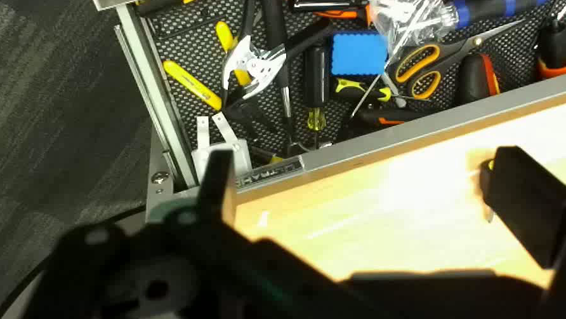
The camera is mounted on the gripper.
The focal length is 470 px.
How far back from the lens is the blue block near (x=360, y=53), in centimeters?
55.5

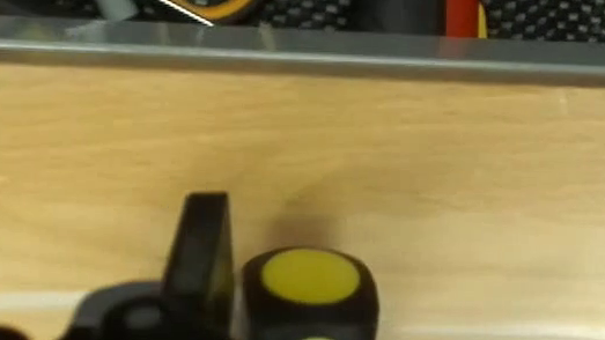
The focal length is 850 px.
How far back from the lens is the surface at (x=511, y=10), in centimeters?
40.0

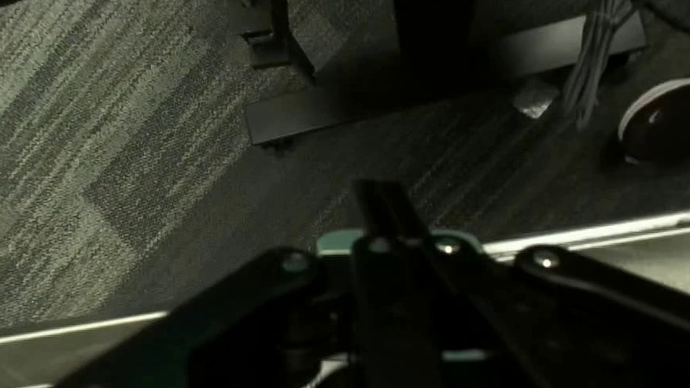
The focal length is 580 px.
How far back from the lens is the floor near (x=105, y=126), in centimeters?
100.2

